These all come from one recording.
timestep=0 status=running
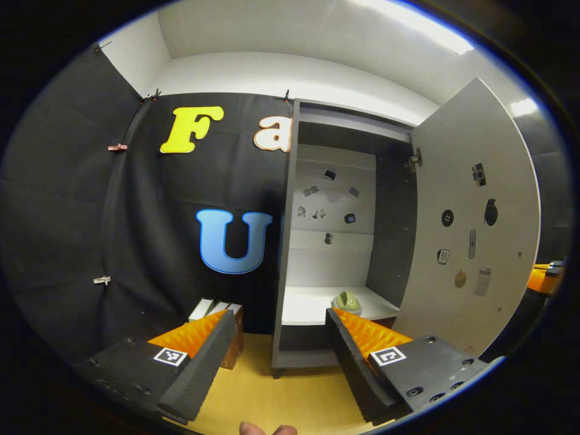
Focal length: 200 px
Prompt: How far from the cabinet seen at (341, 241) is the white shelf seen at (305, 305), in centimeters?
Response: 31.9

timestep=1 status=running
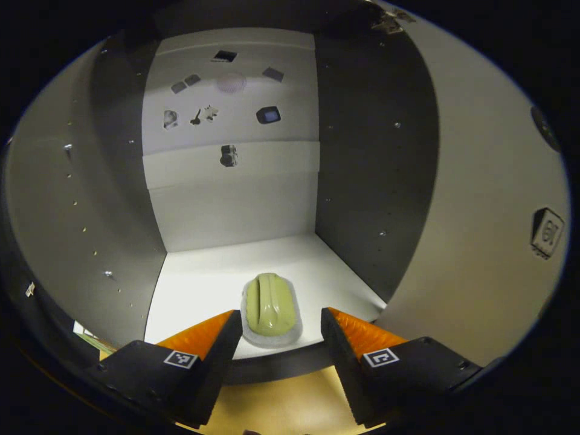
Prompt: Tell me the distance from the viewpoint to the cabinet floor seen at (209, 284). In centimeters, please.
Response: 28.1

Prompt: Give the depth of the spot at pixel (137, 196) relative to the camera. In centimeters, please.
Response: 25.2

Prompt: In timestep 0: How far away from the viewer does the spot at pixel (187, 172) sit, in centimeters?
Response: 75.1

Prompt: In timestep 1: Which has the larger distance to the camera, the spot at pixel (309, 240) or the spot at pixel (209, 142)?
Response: spot at pixel (309, 240)

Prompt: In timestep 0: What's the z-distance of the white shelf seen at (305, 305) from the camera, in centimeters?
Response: 50.6

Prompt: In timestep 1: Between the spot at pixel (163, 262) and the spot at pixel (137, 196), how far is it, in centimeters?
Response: 16.3

